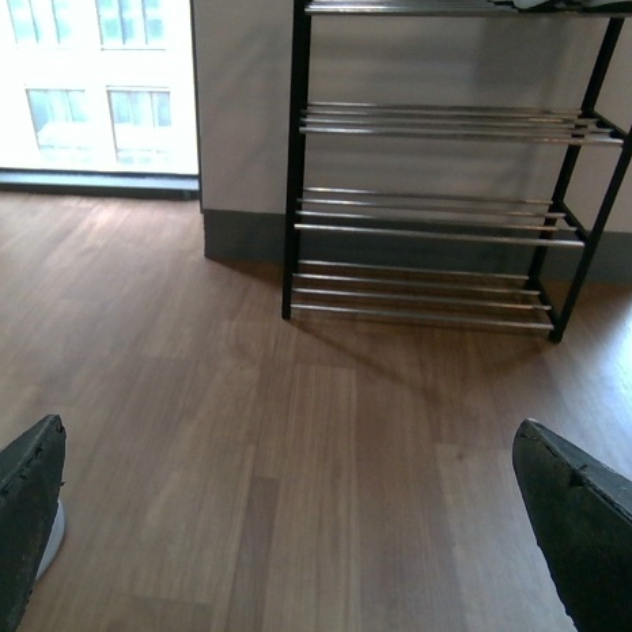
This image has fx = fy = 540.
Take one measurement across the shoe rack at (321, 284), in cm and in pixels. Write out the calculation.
Real size: about 50.9 cm
Opposite edges: (289, 150), (624, 174)
Apparent size = sqrt((624 - 289)^2 + (174 - 150)^2) = 336 px
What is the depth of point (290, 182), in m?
0.907
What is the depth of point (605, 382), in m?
0.875
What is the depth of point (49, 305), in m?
1.086
